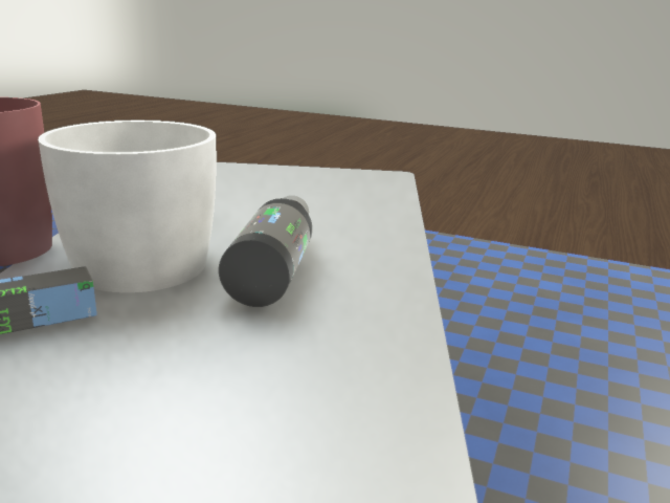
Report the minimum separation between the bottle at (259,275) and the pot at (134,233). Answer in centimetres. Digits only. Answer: 2.4
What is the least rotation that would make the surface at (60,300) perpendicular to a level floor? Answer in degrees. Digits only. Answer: 0
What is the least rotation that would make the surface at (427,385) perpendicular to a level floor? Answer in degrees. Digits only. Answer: 90
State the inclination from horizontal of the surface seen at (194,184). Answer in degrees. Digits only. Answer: 88
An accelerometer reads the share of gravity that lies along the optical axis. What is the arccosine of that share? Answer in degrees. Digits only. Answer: 69
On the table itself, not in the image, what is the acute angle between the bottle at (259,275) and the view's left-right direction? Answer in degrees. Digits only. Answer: 83
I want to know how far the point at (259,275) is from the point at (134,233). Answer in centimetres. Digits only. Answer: 9.1
